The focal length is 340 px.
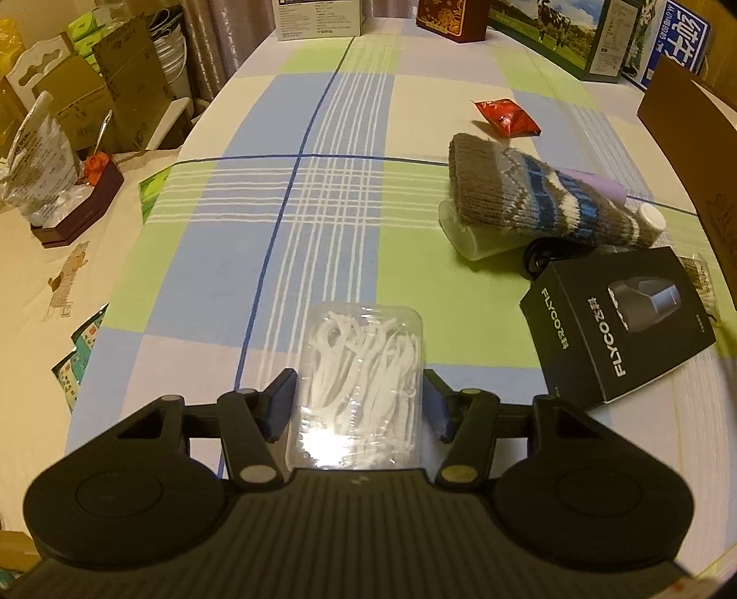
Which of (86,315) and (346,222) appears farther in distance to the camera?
(86,315)

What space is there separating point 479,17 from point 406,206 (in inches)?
16.56

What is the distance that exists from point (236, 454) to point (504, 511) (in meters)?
0.056

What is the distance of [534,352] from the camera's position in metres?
0.180

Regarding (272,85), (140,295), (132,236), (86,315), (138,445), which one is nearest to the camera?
(138,445)

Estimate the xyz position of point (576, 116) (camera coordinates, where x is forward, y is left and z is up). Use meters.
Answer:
(0.315, -0.260, 0.214)

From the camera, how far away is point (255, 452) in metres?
0.069

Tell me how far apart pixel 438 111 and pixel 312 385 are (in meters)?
0.289

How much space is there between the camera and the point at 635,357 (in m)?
0.129

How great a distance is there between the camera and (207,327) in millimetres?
193

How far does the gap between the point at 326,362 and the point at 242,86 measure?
365 mm

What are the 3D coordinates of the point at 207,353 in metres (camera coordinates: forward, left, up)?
(0.184, 0.089, -0.034)

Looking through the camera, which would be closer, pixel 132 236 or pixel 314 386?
pixel 314 386

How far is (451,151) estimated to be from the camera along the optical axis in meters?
0.204

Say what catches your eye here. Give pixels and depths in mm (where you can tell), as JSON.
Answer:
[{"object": "desk", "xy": [332, 194], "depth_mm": 247}, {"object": "clear floss-pick box", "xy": [362, 376]}]

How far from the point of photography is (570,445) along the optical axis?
61 mm

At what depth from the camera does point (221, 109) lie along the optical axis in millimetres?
318

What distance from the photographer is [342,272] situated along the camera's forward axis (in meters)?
0.211
